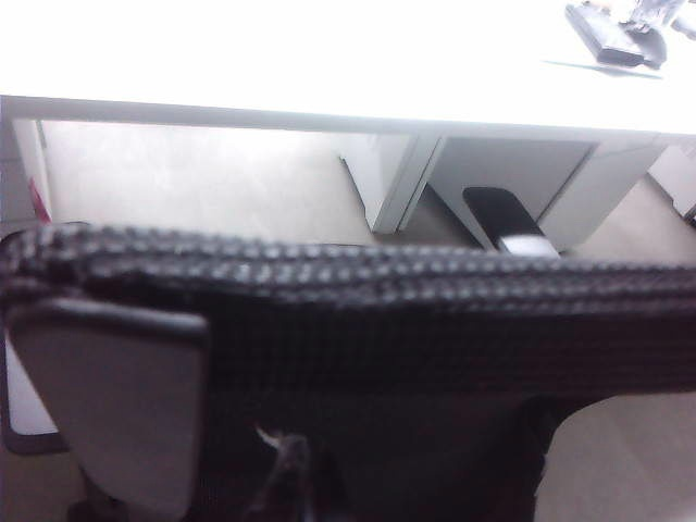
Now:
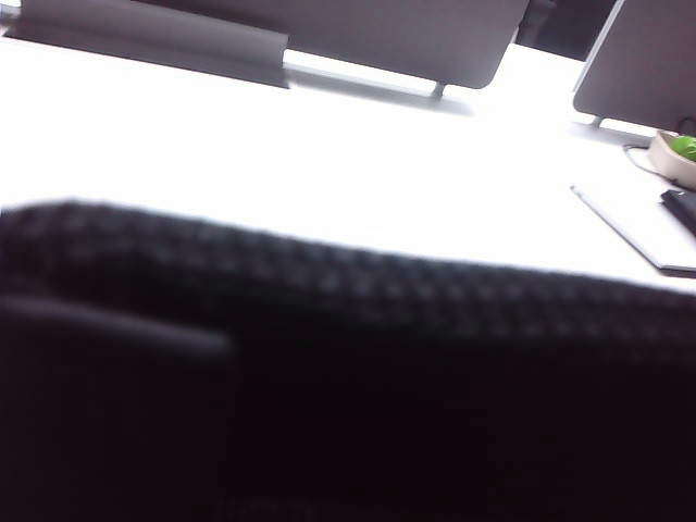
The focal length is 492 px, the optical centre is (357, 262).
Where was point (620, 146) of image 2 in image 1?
out of view
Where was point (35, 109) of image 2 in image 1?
out of view
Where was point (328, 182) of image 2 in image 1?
out of view
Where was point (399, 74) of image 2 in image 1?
out of view
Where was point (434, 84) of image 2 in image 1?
out of view
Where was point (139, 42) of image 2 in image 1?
out of view
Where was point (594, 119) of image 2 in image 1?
out of view
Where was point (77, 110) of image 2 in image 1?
out of view
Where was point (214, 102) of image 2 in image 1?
out of view
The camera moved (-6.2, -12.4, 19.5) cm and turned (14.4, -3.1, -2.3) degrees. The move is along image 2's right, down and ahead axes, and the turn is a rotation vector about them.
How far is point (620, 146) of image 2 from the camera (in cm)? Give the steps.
Match in image 1: out of view, so can't triangulate
Estimated depth ≈ 105.9 cm
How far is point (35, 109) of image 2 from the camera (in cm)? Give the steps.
Match in image 1: out of view, so can't triangulate
Estimated depth ≈ 55.5 cm
